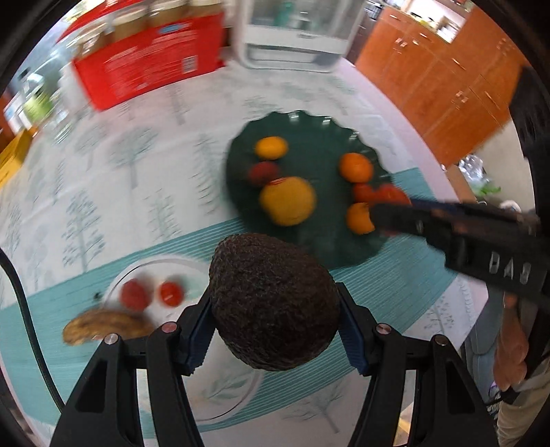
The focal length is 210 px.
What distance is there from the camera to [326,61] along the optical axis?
1.233ft

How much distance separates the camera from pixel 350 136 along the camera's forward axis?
11.72 inches

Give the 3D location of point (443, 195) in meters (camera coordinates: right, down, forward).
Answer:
(0.369, -0.081, 0.344)

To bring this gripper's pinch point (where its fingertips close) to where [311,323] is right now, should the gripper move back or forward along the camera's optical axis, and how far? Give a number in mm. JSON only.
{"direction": "back", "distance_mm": 52}

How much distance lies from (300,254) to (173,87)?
0.419m

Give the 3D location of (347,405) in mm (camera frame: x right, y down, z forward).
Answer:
(93, 220, 190)

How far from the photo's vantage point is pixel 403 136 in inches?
14.81

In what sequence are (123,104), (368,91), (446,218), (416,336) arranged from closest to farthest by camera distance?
(446,218)
(416,336)
(123,104)
(368,91)

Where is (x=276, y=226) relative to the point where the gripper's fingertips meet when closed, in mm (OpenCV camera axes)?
(3, -42, 101)

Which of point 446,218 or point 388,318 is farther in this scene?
point 388,318

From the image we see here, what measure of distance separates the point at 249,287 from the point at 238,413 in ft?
0.676

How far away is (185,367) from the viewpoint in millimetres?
62

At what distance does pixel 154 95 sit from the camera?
293mm

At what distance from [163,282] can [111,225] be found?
11.3 centimetres

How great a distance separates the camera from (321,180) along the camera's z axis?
0.902 ft

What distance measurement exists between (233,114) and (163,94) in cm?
16.1

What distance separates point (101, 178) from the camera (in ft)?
0.742

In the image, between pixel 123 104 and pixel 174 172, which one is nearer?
pixel 174 172

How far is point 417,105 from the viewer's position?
1.211 metres

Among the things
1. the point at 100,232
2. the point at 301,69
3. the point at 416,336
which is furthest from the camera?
the point at 301,69

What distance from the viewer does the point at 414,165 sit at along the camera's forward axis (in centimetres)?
34.8

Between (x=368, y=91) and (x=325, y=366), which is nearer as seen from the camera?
(x=325, y=366)

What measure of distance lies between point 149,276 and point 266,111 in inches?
11.92

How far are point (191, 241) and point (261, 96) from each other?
286 millimetres

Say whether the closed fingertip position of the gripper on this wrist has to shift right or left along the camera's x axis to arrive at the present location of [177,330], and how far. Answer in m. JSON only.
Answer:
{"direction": "left", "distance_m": 0.038}

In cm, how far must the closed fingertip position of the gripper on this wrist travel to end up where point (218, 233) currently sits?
12.6

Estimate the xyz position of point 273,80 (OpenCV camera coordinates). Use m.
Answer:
(-0.002, -0.313, 0.353)
